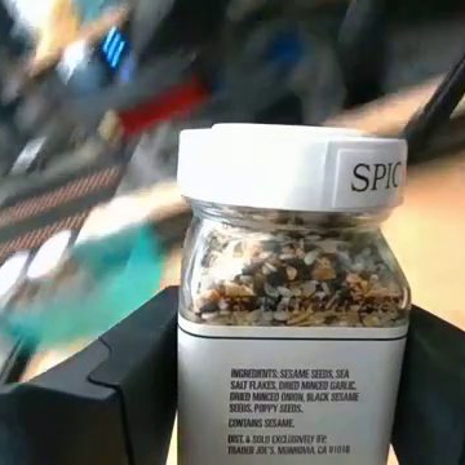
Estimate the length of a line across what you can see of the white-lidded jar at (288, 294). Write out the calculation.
Real span ≈ 4.3 cm
Edges: (181, 294), (408, 294)
Apparent span = 408 - 181 = 227 px
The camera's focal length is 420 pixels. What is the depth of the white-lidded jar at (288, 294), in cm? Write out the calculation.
Depth = focal length × real span / apparent span = 420 × 4.3 / 227 = 8.0 cm
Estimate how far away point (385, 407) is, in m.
0.078
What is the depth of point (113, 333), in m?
0.076
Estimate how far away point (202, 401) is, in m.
0.077
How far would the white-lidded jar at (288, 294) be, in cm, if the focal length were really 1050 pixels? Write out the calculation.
Depth = focal length × real span / apparent span = 1050 × 4.3 / 227 = 19.9 cm
